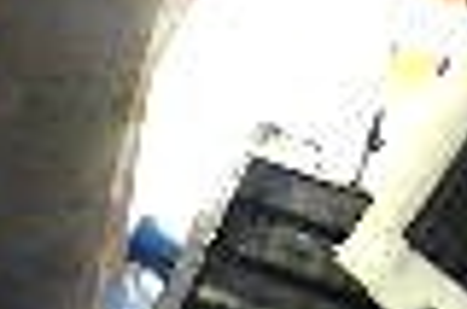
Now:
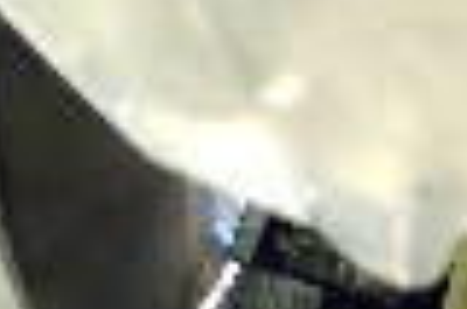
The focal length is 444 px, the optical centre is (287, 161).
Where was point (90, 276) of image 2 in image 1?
out of view
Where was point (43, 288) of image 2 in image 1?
out of view
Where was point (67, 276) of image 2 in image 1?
out of view
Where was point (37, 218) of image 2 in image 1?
out of view
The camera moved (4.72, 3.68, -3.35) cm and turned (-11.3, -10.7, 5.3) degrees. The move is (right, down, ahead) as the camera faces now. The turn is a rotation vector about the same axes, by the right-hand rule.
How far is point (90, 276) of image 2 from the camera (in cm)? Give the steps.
Match in image 1: out of view, so can't triangulate
Depth by eye ≈ 238.3 cm
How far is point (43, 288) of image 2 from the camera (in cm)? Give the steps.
Match in image 1: out of view, so can't triangulate
Depth by eye ≈ 203.3 cm
